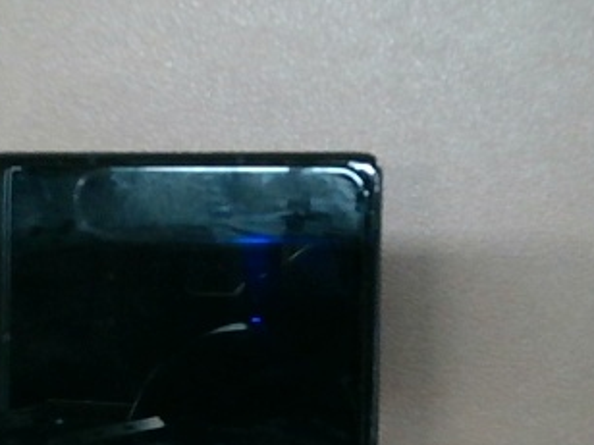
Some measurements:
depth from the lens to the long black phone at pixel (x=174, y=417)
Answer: 11.6 centimetres
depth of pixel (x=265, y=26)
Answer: 12.9 centimetres
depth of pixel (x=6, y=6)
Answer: 12.7 centimetres
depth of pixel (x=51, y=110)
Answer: 12.8 centimetres
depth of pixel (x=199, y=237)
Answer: 11.5 centimetres
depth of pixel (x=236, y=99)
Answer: 12.9 centimetres
